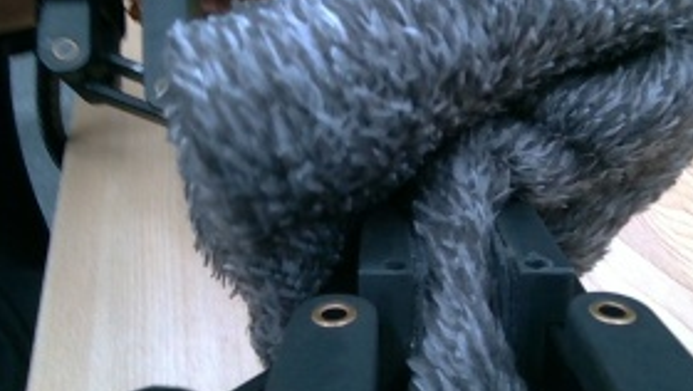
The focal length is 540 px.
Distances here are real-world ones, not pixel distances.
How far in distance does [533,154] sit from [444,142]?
0.015m

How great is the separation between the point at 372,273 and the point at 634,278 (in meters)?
0.186

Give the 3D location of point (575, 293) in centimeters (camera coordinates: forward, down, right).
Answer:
(7.1, 1.3, 3.2)

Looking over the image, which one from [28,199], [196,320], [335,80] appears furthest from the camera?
[28,199]

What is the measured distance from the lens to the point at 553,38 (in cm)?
7.4

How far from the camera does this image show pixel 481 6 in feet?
0.235

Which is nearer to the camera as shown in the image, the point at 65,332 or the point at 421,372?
the point at 421,372

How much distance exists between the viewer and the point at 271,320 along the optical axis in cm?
8.6

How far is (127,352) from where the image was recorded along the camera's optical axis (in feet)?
0.707

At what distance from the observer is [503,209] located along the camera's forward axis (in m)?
0.085

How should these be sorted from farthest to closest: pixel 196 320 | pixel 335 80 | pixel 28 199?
pixel 28 199 → pixel 196 320 → pixel 335 80

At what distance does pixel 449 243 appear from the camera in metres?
0.079

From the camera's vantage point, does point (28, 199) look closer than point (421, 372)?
No

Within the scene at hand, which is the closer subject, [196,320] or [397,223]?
[397,223]

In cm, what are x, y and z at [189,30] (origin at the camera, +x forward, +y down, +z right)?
(7.3, -2.2, -2.1)

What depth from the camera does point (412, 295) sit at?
0.240 feet

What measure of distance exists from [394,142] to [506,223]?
0.022 metres

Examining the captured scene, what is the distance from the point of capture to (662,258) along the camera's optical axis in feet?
0.724

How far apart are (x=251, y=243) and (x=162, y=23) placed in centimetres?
6.6

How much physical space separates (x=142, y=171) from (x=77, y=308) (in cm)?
8.0

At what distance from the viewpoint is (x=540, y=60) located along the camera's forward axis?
7.6 cm

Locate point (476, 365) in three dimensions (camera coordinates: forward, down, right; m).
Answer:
(0.072, 0.023, 0.018)
